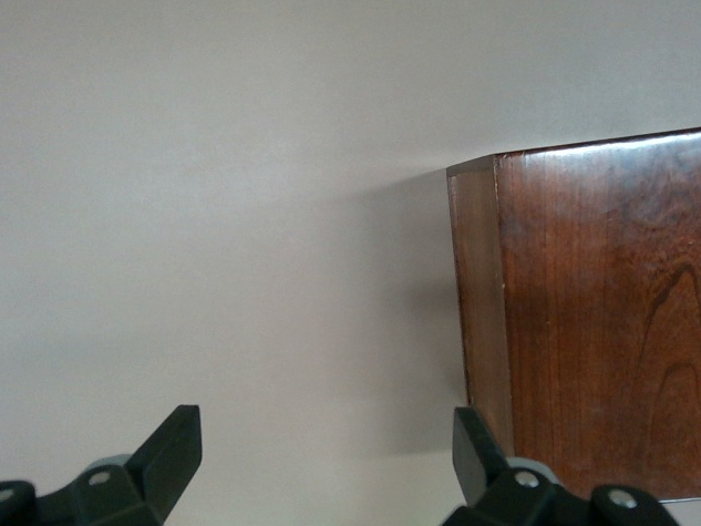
Estimate depth: the point at 70,416. Answer in inches. 25.5 inches
When you look at this photo, can you tell me which of the two, the point at 184,184 or the point at 540,412, is positioned farther away from the camera that took it? the point at 184,184
I'd like the distance from the camera to the point at 620,490. Answer in inches. 3.8 inches
What's the distance to the point at 244,286 from the camera position (inches)? 23.8 inches
Please tell me the depth of the point at 635,486 as seen from the camera. Answer in inches. 15.7 inches
What's the distance to the point at 126,184 from the camera position (inches)? 23.2 inches
